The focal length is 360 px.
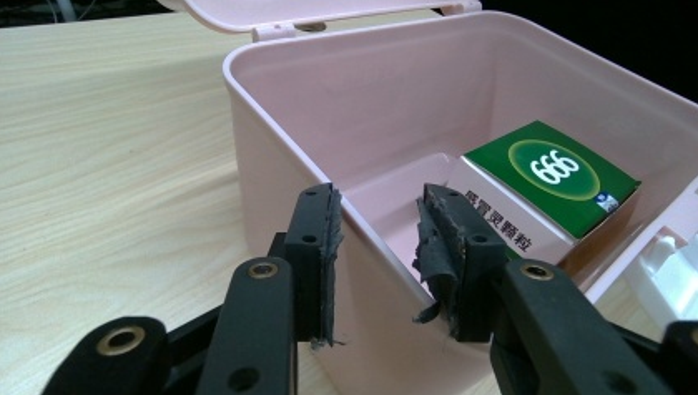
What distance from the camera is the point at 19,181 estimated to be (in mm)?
244

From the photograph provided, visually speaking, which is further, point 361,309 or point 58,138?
point 58,138

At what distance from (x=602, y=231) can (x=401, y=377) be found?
0.507 ft

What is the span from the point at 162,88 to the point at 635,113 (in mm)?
376

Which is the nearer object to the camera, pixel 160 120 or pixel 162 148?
pixel 162 148

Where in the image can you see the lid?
[311,12]

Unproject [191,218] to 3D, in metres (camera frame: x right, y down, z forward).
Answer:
(-0.107, 0.014, 0.246)

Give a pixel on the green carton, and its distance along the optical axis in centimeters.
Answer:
(552, 176), 20.6 centimeters

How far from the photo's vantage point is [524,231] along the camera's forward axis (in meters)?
0.194

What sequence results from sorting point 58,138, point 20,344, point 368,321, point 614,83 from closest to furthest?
point 368,321 → point 20,344 → point 614,83 → point 58,138

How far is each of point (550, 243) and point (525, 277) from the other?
0.136 metres

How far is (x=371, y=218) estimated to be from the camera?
26.7 centimetres

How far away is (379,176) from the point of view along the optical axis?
295 mm

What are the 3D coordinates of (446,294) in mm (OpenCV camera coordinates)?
(21, 21, 79)

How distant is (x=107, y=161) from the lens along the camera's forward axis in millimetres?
269

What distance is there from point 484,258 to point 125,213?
0.798 ft

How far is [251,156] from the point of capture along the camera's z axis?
160 millimetres

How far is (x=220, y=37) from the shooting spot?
43.2 cm

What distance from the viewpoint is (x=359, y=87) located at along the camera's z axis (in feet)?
0.723
